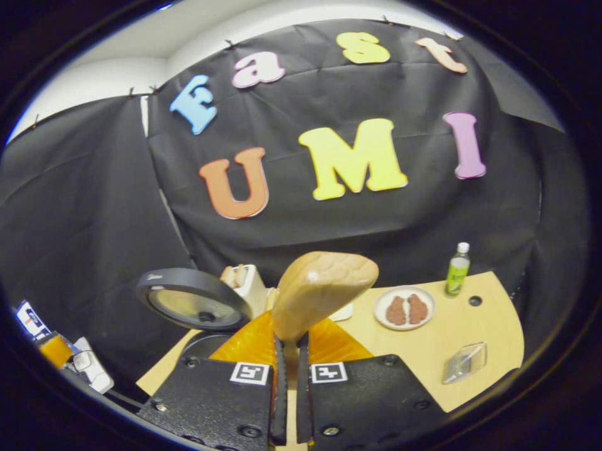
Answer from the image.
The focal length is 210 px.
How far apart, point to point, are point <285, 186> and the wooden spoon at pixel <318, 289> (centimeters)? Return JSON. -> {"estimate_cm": 73.0}
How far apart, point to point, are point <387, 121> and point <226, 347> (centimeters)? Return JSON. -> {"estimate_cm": 81.6}
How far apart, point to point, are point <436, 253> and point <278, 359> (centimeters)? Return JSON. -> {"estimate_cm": 90.0}
